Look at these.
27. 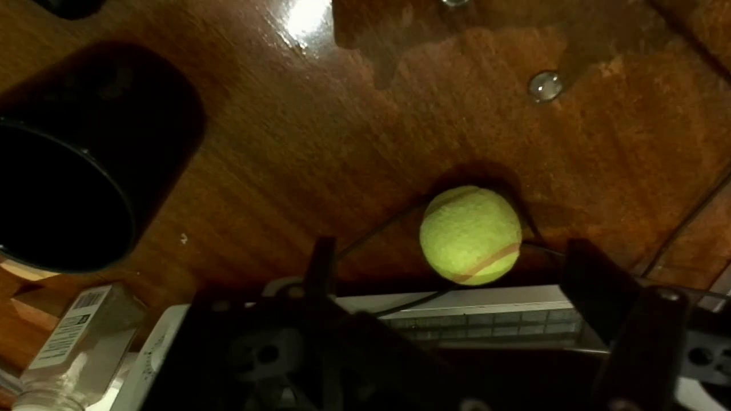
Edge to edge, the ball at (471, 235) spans 2.5 inches.
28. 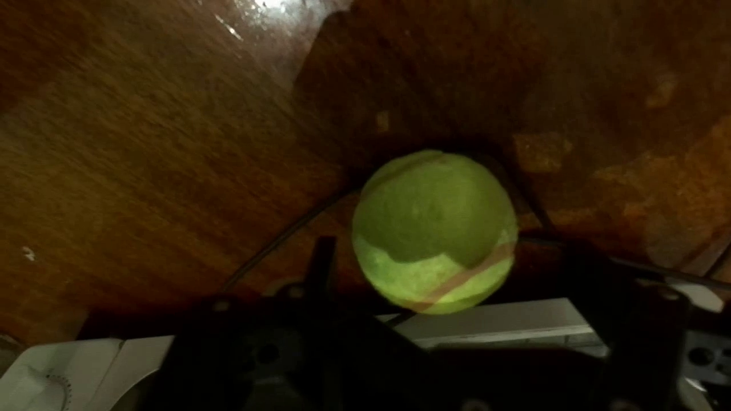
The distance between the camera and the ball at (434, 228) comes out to 5.5 inches.
